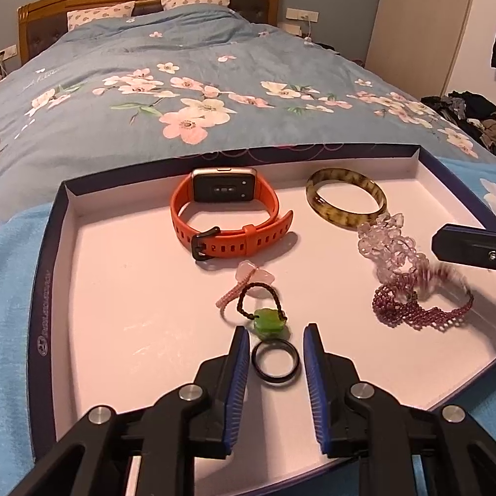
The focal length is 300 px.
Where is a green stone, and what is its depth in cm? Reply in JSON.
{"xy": [267, 322], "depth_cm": 13.8}
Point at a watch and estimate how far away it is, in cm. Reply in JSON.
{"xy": [204, 184], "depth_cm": 18.7}
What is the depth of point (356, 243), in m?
0.192
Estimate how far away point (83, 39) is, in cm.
103.3
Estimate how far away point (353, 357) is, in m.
0.140
